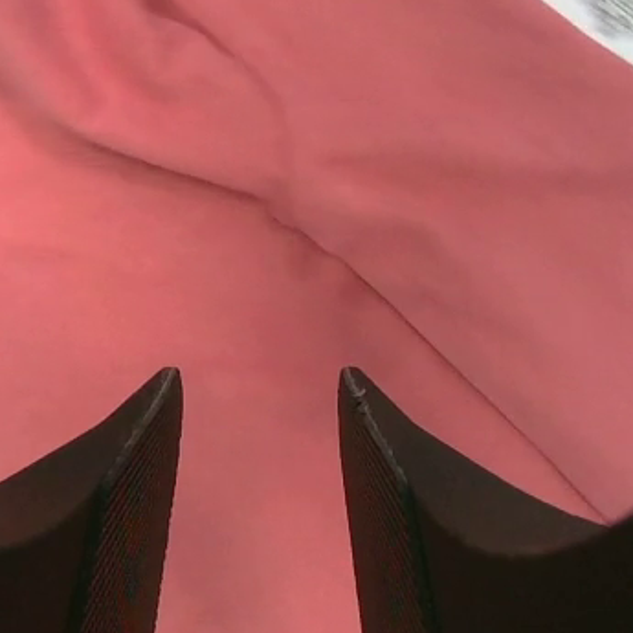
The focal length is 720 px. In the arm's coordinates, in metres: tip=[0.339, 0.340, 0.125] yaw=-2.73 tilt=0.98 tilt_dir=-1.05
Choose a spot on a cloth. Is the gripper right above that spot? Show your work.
Cloth: at (41, 131)
Going straight down, the gripper lands at: (310, 374)
Gap right in the picture ≈ -0.102 m
Gap up in the picture ≈ 0.093 m
Picture right, in the arm's axes = (cos(yaw), sin(yaw)) = (cos(-2.73), sin(-2.73)) = (-0.916, -0.400)
Picture up, in the arm's axes = (-sin(yaw), cos(yaw)) = (0.400, -0.916)
Move = gap right · picture right + gap up · picture up = -0.102 · (-0.916, -0.400) + 0.093 · (0.400, -0.916) = (0.131, -0.044) m
Goal = tip + move = (0.339, 0.340) + (0.131, -0.044) = (0.470, 0.296) m
Length of the move = √(0.131² + (-0.044)²) = 0.138 m
Lined up (within 0.02 m)? 0.138 ≥ 0.02, so no
